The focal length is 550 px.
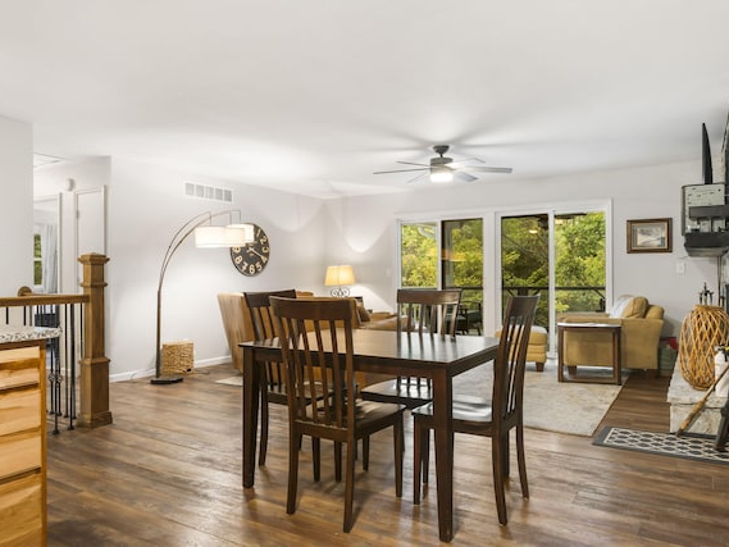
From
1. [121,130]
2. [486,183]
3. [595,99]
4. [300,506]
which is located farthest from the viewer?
[486,183]

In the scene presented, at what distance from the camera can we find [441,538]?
7.29ft

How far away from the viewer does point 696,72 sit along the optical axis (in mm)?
3538

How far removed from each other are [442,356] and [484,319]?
5.31 metres

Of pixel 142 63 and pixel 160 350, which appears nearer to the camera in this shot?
pixel 142 63

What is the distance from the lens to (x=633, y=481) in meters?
2.83

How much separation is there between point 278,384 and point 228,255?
4193 mm

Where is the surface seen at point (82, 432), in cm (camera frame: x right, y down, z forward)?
(-199, 112, 394)

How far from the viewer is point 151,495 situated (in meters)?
2.78

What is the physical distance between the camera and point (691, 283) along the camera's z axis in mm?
6225

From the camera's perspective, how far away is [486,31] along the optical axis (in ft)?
9.75

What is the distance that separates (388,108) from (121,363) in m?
3.91

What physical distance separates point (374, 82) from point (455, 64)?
596 millimetres

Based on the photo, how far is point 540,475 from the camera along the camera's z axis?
2.94 metres

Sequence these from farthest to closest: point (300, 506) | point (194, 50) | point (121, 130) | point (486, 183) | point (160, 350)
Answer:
point (486, 183)
point (160, 350)
point (121, 130)
point (194, 50)
point (300, 506)

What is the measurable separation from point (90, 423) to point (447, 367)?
299 cm

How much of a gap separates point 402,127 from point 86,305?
2.91 m

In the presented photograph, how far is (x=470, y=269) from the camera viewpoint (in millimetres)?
7765

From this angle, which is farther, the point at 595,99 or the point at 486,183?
the point at 486,183

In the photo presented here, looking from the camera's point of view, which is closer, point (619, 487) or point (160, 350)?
point (619, 487)

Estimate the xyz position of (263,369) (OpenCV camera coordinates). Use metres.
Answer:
(-0.53, 0.51, 2.91)

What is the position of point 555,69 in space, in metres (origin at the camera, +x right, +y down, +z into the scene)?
(1.23, -1.32, 3.49)

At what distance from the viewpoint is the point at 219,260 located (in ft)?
22.9
